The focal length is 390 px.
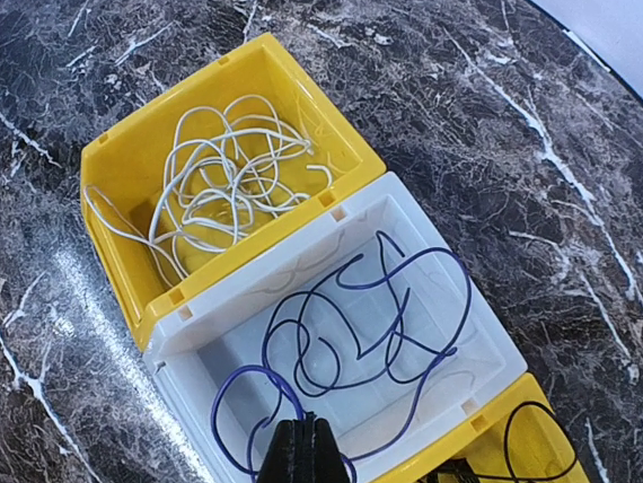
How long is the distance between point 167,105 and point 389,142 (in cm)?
15.8

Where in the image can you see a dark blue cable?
(402, 340)

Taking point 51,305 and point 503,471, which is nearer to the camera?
point 503,471

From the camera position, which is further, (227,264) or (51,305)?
(51,305)

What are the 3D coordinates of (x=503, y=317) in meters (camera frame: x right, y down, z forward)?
(0.126, 0.052, 0.243)

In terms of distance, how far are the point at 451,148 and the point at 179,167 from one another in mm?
197

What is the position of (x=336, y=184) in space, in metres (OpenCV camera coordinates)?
(0.008, -0.028, 0.189)

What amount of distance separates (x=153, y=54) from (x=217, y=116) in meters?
0.15

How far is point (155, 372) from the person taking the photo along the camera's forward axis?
0.684ft

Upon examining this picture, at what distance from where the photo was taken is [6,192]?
11.45 inches

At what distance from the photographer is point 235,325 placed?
0.24 meters

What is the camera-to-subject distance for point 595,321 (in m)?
0.24

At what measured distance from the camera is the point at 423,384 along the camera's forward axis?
0.23 meters

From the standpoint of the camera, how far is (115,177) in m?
0.23

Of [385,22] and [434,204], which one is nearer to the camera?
[434,204]

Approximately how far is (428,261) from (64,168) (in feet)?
1.02

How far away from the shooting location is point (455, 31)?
30.3 centimetres

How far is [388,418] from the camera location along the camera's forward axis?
0.723ft

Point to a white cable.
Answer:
(222,181)
